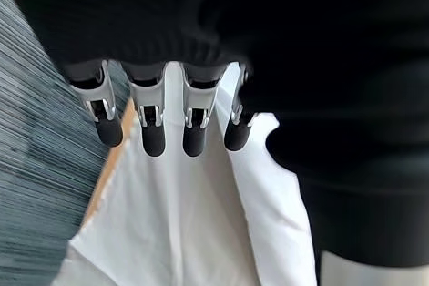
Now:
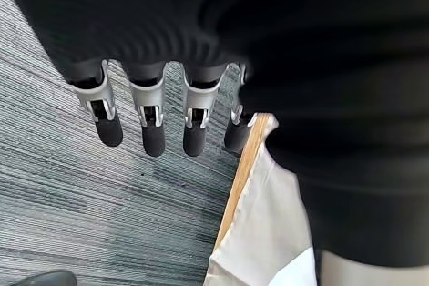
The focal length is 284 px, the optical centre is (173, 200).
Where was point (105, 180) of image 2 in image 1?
out of view
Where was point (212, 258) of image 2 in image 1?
[71, 243]
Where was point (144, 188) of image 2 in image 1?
[15, 165]
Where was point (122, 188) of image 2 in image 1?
out of view
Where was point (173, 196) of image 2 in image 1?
[51, 177]
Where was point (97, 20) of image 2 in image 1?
on the gripper
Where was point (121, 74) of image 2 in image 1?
out of view
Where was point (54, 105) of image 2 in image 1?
out of view
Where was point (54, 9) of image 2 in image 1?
on the gripper
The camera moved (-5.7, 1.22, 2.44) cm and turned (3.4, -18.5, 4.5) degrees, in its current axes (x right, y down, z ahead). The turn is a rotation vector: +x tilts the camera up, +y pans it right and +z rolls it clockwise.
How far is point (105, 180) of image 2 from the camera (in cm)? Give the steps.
In image 1: out of view, so can't triangulate
Estimated depth ≈ 58.2 cm
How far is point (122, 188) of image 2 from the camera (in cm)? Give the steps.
In image 1: out of view, so can't triangulate
Estimated depth ≈ 60.2 cm
